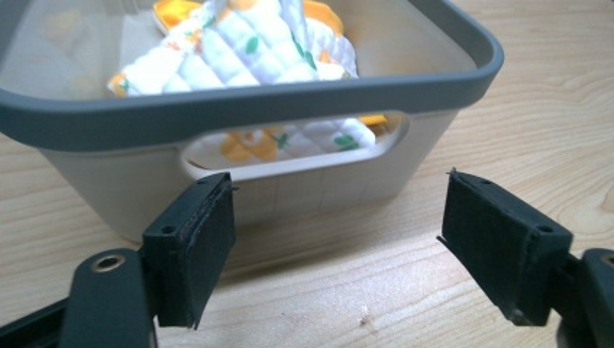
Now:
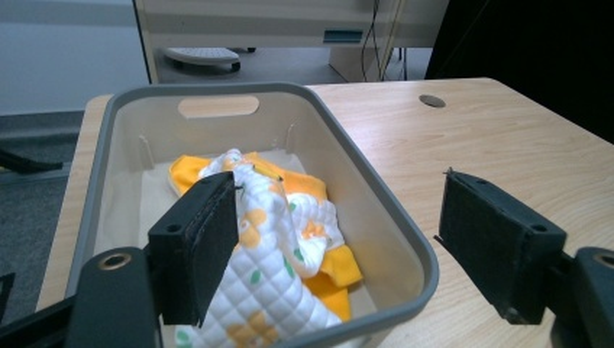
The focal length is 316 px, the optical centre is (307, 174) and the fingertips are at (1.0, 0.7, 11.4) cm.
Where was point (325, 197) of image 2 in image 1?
[342, 34]
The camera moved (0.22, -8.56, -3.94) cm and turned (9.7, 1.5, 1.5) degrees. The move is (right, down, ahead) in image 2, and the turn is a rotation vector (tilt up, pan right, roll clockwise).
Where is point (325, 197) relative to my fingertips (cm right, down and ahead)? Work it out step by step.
In image 1: (342, 34)
Lens distortion: small
Without the rotation = (342, 34) rotated by (-9.7, -1.5, -1.5) degrees = (329, 94)
Parallax in y = 94 - 197 = -103 px
Pixels from centre = 94 - 174 = -80 px
Depth = (focal length * move down - pixels from centre * move ahead) / parallax = (316 * (-8.56) - (-80) * (-3.94)) / (-103) = (-2704.96 - 315.2) / (-103) = -3020.16 / (-103) = 29.3 cm
Right of the camera = (x - centre x) * depth / focal length = (325 - 307) * 29.3 / 316 = 1.7 cm
Down from the camera = (y - centre y) * depth / focal length = (197 - 174) * 29.3 / 316 = 2.1 cm
Offset = (right, down, depth) - fingertips = (1.7, 2.1, 29.3) - (1.0, 0.7, 11.4) = (0.7, 1.4, 17.9) cm
If I closed now, would that point be between the fingertips? no
